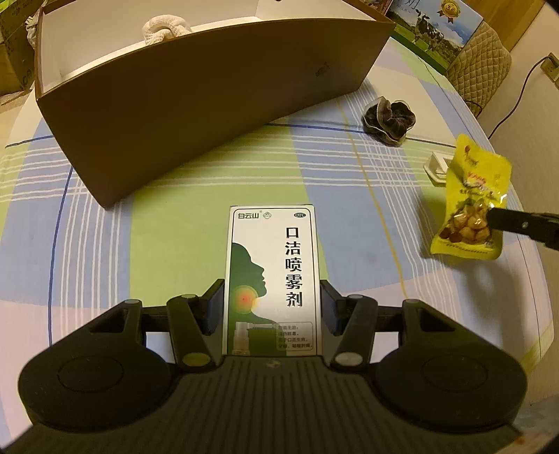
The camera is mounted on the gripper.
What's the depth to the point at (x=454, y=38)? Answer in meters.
0.371
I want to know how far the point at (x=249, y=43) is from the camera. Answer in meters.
0.139
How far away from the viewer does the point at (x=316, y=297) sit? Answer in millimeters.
133
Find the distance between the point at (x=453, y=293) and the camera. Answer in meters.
0.215
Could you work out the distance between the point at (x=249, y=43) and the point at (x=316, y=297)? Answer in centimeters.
16.0
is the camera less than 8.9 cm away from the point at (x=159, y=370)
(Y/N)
Y
